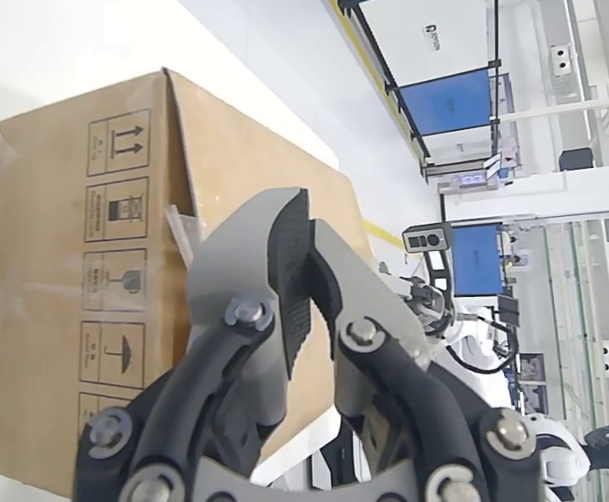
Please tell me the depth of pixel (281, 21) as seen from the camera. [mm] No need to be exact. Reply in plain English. It's roughly 2096 mm from the lens.
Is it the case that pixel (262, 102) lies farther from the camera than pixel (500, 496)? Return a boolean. True
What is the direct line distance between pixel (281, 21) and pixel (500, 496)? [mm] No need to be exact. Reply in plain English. Estimated: 2393 mm.
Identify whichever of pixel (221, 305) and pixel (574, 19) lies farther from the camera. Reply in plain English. Pixel (574, 19) is the more distant one.
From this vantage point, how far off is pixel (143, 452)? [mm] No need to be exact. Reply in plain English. The depth is 68 mm.
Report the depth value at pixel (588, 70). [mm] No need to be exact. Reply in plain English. That's 4966 mm.
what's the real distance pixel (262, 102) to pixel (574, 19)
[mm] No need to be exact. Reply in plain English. Around 6034 mm, point to point.
